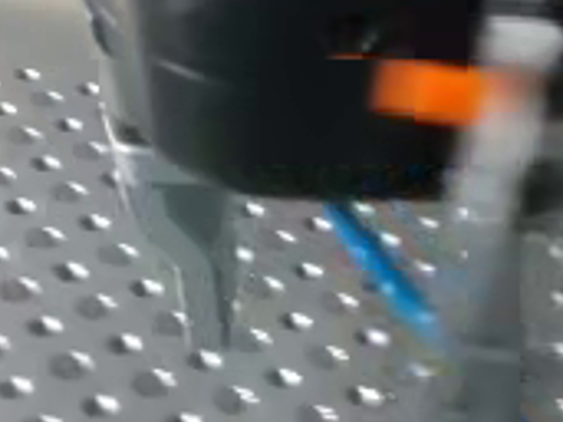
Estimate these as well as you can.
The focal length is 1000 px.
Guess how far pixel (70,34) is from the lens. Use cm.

Around 34.8 centimetres

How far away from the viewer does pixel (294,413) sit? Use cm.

Around 23.7 centimetres

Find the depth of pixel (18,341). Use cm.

Around 24.4 centimetres

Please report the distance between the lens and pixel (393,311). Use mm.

Around 268 millimetres

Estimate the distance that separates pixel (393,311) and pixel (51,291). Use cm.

Around 9.0 centimetres

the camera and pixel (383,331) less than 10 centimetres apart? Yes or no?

No

